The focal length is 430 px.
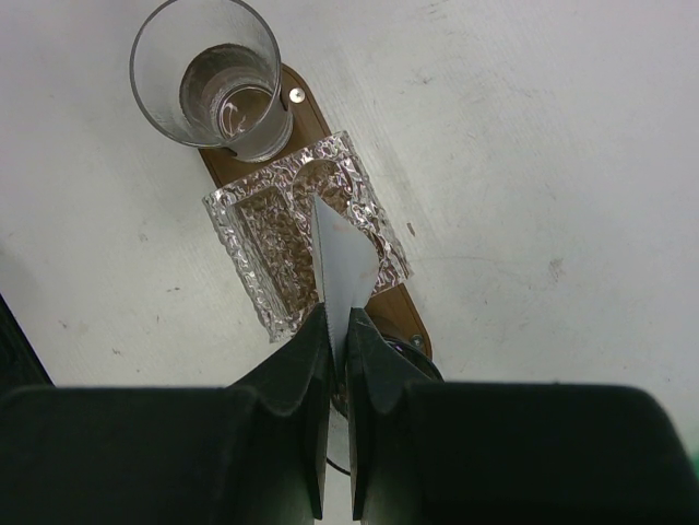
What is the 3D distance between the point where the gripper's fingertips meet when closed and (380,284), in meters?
0.12

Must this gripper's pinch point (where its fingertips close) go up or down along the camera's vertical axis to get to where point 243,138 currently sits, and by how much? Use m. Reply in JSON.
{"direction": "up", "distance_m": 0.087}

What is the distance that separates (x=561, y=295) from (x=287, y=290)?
245mm

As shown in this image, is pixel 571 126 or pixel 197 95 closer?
pixel 197 95

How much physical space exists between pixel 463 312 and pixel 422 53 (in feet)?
0.73

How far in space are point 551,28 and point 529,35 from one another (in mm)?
19

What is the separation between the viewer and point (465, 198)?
1.199ft

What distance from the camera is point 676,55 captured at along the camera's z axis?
354 mm

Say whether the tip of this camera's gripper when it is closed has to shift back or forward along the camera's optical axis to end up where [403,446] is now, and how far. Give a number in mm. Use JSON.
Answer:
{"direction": "back", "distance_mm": 110}

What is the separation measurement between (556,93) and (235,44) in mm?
262

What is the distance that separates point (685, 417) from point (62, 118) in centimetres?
60.2

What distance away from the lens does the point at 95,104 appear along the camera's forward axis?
36.4cm

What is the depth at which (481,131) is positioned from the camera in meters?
0.36

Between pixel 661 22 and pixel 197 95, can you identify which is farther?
pixel 661 22

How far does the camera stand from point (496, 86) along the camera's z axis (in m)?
0.36

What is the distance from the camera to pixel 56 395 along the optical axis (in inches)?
1.30

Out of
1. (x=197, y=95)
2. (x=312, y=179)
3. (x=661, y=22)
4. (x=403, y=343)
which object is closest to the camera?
(x=403, y=343)

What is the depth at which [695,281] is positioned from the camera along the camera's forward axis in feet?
1.20

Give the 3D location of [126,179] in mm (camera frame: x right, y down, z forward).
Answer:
(-191, -70, 368)

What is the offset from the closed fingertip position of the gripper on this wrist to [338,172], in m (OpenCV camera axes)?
(-0.003, -0.073, 0.113)

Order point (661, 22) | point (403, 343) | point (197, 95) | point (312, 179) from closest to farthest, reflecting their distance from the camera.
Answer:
point (403, 343), point (312, 179), point (197, 95), point (661, 22)

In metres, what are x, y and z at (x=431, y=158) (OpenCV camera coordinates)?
(0.072, -0.087, 0.363)

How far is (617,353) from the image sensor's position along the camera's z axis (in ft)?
1.22

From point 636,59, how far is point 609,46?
0.03 m

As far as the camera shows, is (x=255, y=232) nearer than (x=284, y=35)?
Yes

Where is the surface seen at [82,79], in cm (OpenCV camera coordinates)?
(-22.6, -15.5, 36.3)

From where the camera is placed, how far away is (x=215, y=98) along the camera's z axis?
31.5cm
